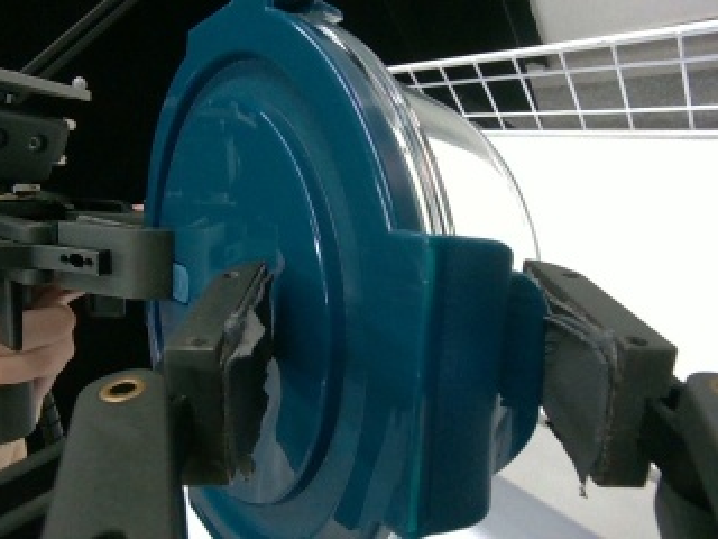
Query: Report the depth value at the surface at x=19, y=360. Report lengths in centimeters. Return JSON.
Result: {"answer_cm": 20.2}
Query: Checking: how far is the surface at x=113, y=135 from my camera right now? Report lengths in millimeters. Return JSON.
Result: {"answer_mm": 1063}
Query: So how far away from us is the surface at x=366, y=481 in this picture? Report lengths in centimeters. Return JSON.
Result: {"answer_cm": 8.1}
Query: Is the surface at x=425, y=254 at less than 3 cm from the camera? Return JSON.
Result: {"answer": false}
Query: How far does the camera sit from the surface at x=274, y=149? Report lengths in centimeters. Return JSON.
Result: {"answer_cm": 9.6}
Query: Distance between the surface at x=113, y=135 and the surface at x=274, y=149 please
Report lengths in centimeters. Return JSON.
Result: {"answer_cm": 113.3}
